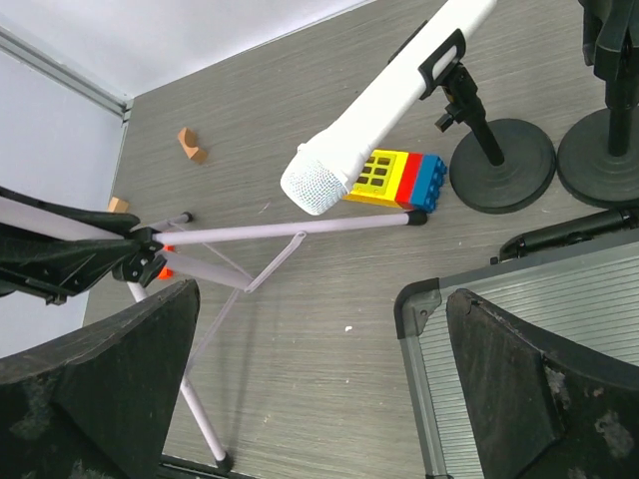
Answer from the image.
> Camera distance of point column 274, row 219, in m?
About 0.660 m from the camera.
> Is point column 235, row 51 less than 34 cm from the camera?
nope
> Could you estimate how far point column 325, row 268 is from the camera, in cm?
Roughly 58.5 cm from the viewpoint.
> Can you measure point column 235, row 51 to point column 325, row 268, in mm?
Best guess: 506 mm.
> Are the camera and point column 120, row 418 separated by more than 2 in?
yep
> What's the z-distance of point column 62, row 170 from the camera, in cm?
Depth: 92.3 cm.
